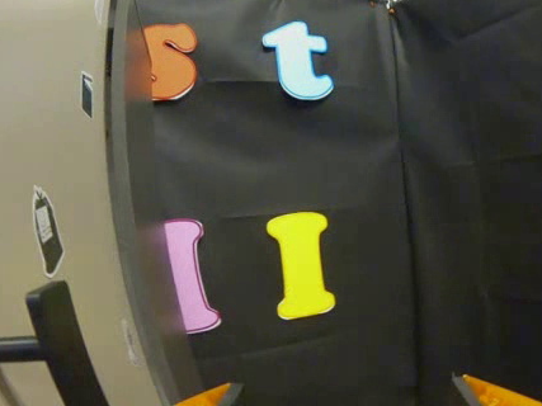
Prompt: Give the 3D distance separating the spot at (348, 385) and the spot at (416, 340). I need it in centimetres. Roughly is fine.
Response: about 24 centimetres

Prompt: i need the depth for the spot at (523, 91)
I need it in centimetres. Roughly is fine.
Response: about 63 centimetres

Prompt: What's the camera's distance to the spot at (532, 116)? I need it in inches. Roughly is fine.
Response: about 24 inches

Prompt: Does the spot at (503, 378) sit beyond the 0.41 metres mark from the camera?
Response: yes

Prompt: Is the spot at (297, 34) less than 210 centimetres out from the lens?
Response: yes

